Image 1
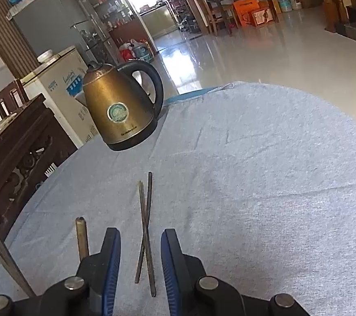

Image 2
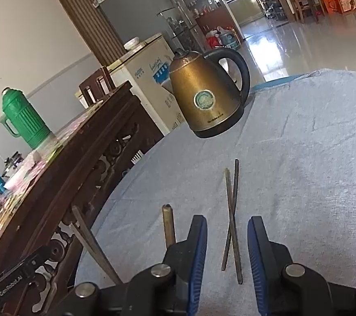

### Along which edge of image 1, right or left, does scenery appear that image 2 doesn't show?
Right

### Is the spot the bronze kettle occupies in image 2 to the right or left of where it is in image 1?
Right

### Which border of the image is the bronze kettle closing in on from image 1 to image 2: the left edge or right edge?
Right edge

